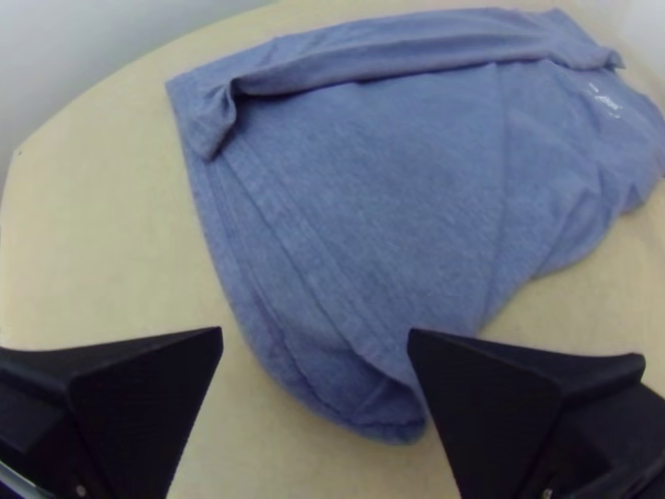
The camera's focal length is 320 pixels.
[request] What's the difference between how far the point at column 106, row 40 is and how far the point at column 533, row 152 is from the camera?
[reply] 5 in
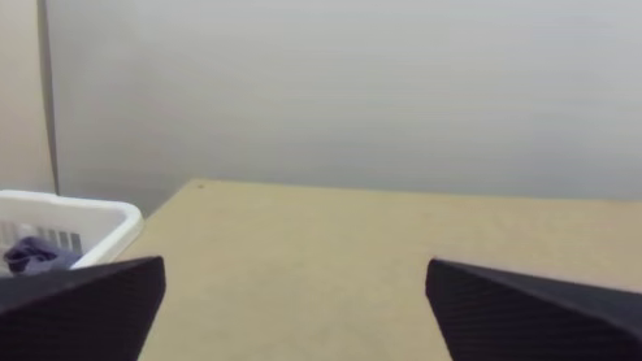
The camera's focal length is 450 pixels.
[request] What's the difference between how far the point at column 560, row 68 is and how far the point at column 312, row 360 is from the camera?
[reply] 14 in
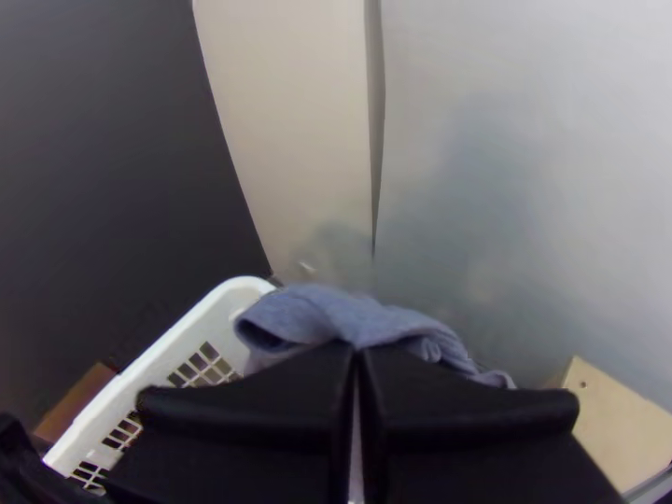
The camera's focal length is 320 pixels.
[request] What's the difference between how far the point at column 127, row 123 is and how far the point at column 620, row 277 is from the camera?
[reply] 14 in
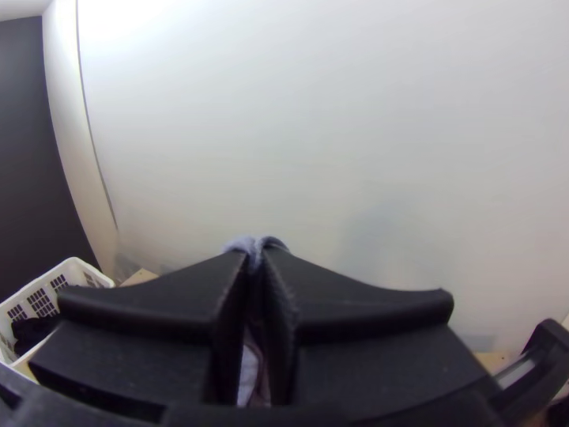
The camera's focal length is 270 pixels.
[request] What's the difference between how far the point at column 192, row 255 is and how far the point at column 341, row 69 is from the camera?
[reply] 18 in
